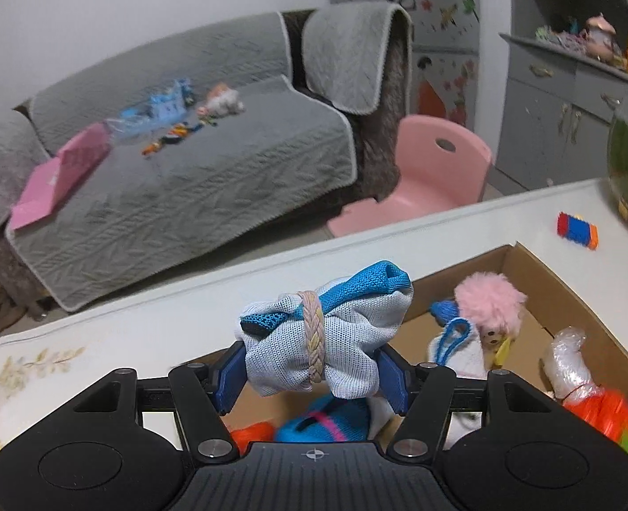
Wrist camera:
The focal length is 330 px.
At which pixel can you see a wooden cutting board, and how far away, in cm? This photo doesn't show any wooden cutting board.
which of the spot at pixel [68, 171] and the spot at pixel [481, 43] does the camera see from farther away My answer is the spot at pixel [481, 43].
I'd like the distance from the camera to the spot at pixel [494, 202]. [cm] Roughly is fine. The spot at pixel [494, 202] sits about 42 cm away.
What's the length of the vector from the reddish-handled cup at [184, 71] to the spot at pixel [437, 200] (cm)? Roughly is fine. I can't answer that: there isn't a reddish-handled cup in the photo.
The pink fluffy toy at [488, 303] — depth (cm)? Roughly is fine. It's about 23 cm away.
